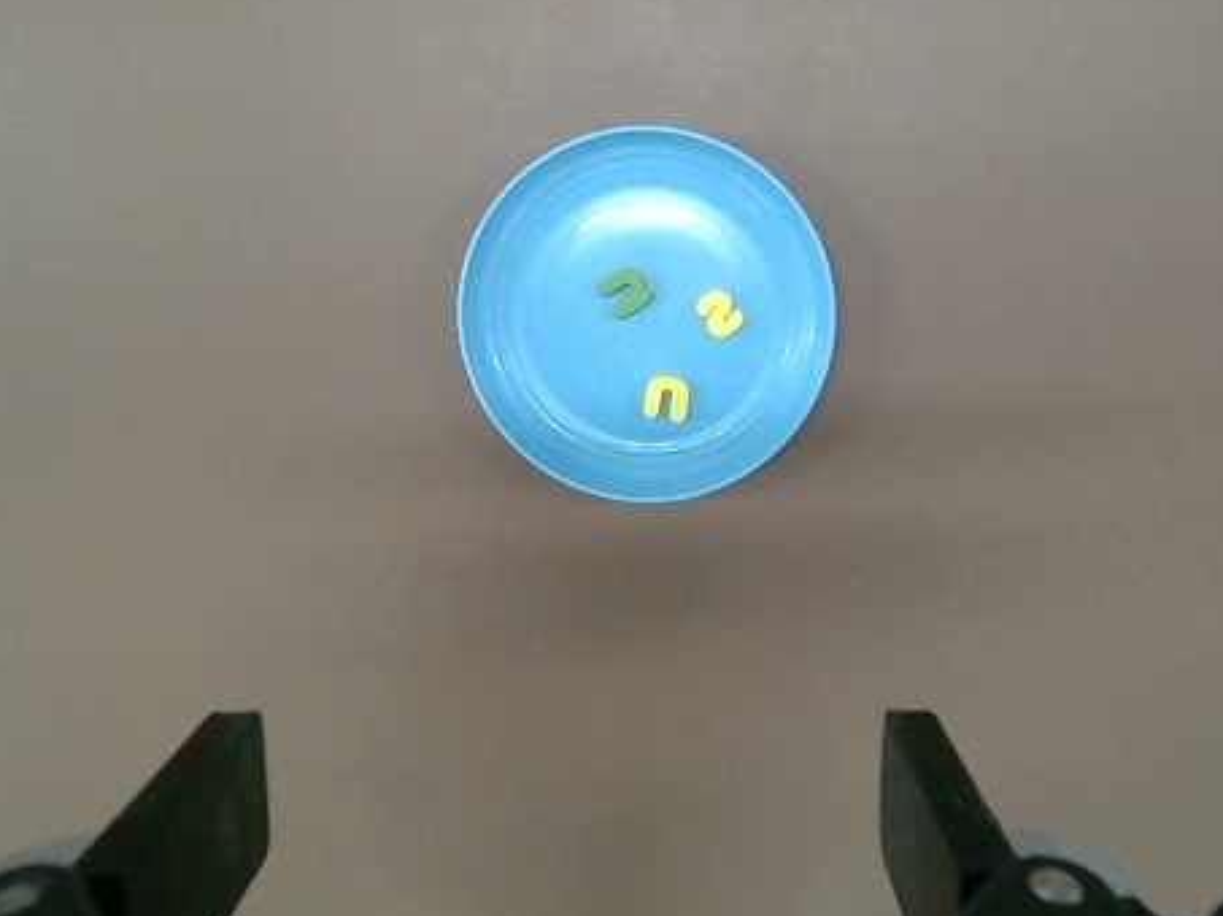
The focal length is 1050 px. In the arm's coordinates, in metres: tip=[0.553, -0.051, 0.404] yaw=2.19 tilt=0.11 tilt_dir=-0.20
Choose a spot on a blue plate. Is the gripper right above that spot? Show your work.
Blue plate: pixel (643, 387)
Going straight down, the gripper lands at: (682, 334)
Gap right in the picture ≈ -0.022 m
Gap up in the picture ≈ -0.029 m
Picture right, in the arm's axes = (cos(yaw), sin(yaw)) = (cos(2.19), sin(2.19)) = (-0.580, 0.814)
Picture up, in the arm's axes = (-sin(yaw), cos(yaw)) = (-0.814, -0.580)
Move = gap right × picture right + gap up × picture up = -0.022 × (-0.580, 0.814) + (-0.029) × (-0.814, -0.580) = (0.036, -0.001) m
Target = tip + move = (0.553, -0.051) + (0.036, -0.001) = (0.589, -0.052) m
Length of the move = √(0.036² + (-0.001)²) = 0.036 m
Lined up (within 0.02 m)? 0.036 ≥ 0.02, so no
